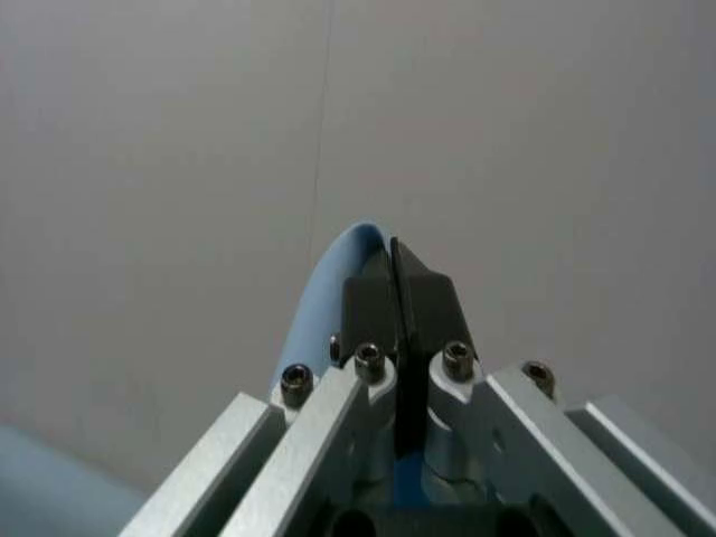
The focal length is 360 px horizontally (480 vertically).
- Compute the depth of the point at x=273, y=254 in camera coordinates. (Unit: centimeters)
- 69.4 centimetres
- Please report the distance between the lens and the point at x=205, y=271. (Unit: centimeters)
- 74.3 centimetres
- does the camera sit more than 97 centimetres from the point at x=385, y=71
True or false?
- false
